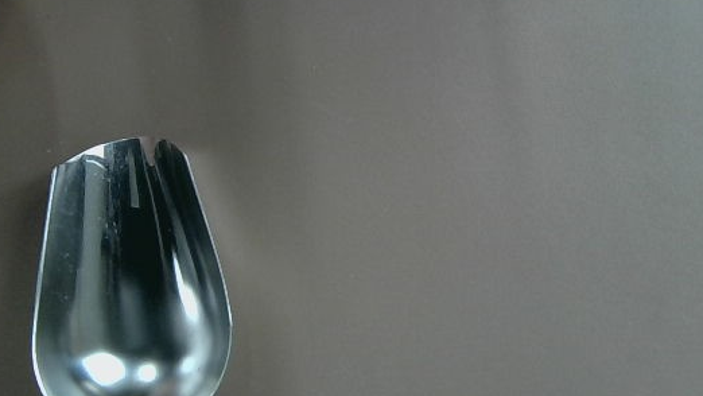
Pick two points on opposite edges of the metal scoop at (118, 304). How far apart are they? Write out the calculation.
True span: about 9.5 cm
Endpoints: (37, 298), (228, 314)
Span in pixels = sqrt((228 - 37)^2 + (314 - 298)^2) = 192 px
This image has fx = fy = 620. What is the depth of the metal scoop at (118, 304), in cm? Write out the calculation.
Depth = focal length * true span / span in pixels = 620 * 9.5 / 192 = 30.7 cm
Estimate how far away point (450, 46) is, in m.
0.331
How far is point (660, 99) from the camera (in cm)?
32.9
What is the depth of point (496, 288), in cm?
33.2
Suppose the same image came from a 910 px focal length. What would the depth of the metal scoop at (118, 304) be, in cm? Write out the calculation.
Depth = focal length * true span / span in pixels = 910 * 9.5 / 192 = 45.0 cm
